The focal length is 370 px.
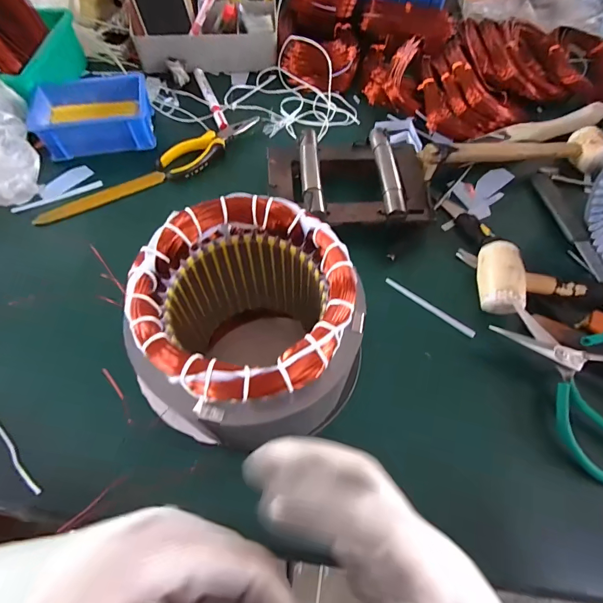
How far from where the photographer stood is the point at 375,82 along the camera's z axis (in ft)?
1.928

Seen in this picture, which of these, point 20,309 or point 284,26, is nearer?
point 20,309

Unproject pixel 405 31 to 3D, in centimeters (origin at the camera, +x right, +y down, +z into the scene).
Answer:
(17.2, -44.6, 61.6)

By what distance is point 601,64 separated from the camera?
2.117 feet

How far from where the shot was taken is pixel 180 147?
1.674 ft

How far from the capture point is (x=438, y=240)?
1.542 ft

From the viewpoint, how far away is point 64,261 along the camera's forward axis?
488 millimetres

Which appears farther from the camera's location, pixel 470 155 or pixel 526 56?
pixel 526 56

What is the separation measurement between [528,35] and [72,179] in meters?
0.789

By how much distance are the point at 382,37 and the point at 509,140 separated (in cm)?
28.9

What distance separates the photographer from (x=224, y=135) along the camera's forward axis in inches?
20.78

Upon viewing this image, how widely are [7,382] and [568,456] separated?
570mm

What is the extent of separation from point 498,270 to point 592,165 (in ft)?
0.860

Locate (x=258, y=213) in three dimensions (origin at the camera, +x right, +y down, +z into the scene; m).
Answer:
(-0.029, -0.060, 0.254)

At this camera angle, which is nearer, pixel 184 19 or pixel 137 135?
pixel 137 135

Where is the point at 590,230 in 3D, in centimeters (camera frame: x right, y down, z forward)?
(35.2, -8.6, 45.3)

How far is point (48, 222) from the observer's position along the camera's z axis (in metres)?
0.464

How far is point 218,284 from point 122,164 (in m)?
0.397

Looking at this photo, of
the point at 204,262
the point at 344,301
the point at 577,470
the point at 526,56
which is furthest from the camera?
the point at 526,56

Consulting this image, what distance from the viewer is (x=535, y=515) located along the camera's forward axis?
353mm

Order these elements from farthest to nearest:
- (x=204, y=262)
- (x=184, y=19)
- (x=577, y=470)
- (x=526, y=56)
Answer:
1. (x=526, y=56)
2. (x=184, y=19)
3. (x=577, y=470)
4. (x=204, y=262)

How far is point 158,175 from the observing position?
0.498 meters

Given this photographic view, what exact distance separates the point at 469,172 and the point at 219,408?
47.9 centimetres
